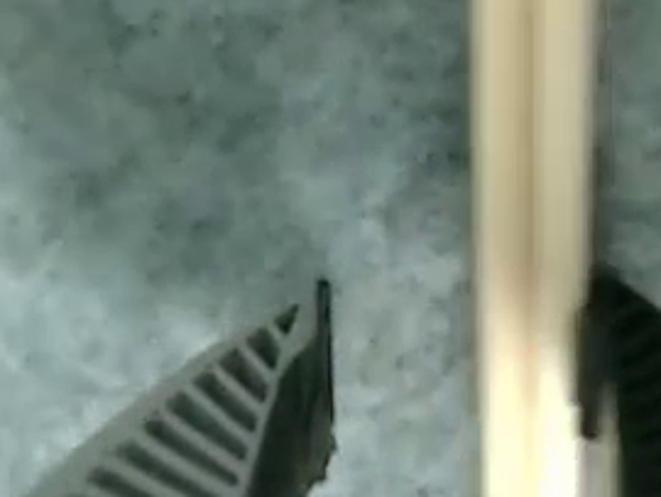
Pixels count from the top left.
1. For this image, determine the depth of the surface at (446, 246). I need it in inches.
About 5.2 in
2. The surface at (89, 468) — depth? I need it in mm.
About 102 mm
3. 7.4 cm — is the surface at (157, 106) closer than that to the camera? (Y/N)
N
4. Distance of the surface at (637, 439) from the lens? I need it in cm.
About 9.9 cm
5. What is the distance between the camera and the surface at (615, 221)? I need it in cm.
About 12.7 cm
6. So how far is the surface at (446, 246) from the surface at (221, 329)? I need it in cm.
About 3.0 cm
